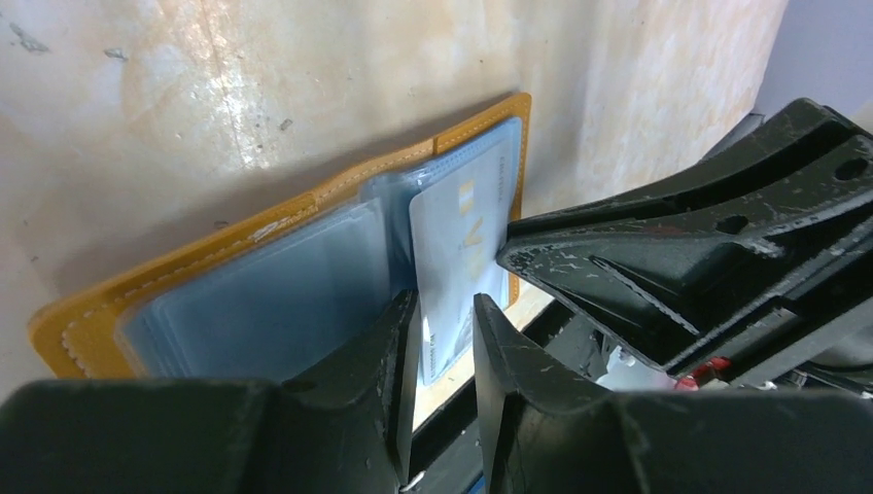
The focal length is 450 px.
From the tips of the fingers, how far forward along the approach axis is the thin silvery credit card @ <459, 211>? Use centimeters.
It's 2.3 cm.

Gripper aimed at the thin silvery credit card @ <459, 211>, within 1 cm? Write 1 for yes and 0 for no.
0

